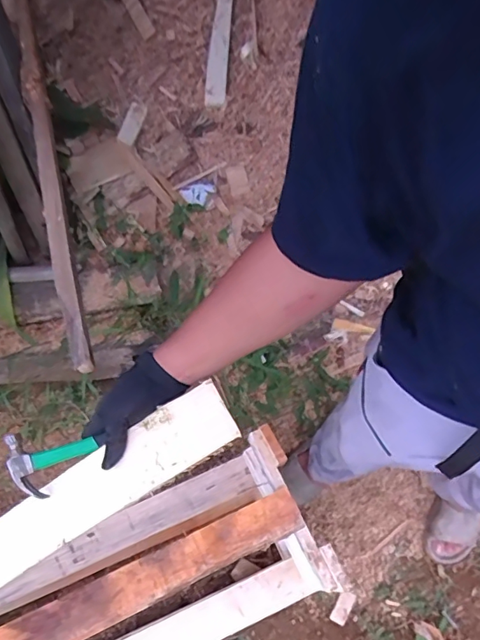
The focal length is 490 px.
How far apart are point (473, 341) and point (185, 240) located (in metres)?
0.981

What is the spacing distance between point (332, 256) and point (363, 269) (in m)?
0.028

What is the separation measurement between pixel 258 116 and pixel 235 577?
45.67 inches

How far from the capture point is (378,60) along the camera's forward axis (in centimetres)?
26.9

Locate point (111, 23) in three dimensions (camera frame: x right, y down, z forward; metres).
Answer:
(-0.310, -0.671, 1.261)

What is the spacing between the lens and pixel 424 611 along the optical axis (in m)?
1.188

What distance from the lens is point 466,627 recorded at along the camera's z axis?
115.0 cm

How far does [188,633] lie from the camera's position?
3.240 feet

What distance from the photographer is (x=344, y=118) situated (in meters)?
0.306

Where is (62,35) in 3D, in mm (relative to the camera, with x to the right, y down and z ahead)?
(-422, -646, 1247)

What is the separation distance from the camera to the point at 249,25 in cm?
129.0

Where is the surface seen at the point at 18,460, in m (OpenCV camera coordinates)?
(-0.297, 0.188, 0.613)

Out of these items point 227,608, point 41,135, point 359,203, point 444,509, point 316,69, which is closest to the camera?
point 316,69

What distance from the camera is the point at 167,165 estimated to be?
1299 millimetres

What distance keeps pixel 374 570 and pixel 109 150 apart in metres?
1.270

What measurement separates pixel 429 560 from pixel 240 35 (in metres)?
1.379

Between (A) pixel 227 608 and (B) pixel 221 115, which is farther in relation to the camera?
(B) pixel 221 115

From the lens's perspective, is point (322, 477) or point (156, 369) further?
point (322, 477)

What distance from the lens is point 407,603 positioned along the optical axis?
1.207 meters

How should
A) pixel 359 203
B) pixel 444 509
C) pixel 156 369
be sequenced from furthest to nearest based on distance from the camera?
pixel 444 509
pixel 156 369
pixel 359 203

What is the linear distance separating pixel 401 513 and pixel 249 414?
497mm

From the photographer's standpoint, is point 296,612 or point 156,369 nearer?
point 156,369

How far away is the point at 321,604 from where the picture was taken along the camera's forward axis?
1.212 m
